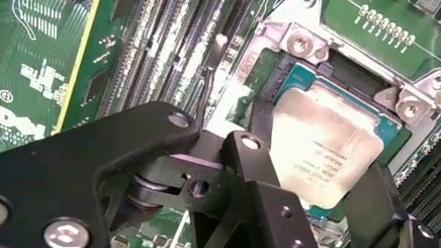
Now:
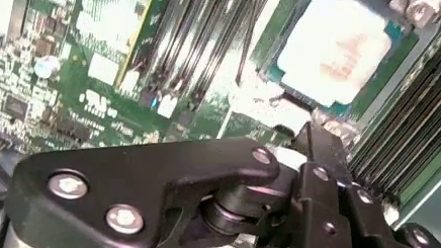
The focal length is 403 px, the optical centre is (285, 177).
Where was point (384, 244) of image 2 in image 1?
on the gripper
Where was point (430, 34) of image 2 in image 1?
[425, 130]
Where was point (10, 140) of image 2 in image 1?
out of view
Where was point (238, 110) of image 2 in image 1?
hidden
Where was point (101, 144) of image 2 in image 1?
hidden
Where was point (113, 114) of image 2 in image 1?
hidden
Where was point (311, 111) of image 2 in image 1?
hidden
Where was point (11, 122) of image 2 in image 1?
out of view
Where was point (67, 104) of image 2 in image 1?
out of view
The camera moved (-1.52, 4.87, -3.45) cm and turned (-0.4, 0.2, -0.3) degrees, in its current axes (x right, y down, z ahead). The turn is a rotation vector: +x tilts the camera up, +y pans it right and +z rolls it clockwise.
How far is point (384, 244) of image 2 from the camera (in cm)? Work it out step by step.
Same point in image 1: it moves with the camera, so can't triangulate
Depth ≈ 9.9 cm
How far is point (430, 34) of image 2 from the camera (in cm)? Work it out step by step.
Same point in image 1: (425, 130)
Lens distortion: small
With the camera's turn undone = (425, 130) rotated by (0.4, -0.2, 0.3) degrees = (424, 128)
Parallax in y = 128 - 34 = 94 px
Pixels from centre = 128 - 177 = -49 px
Depth = (focal length × move down - pixels from centre × move ahead) / parallax = (403 × 4.87 - (-49) × (-3.45)) / 94 = (1962.61 - 169.05) / 94 = 1793.56 / 94 = 19.1 cm
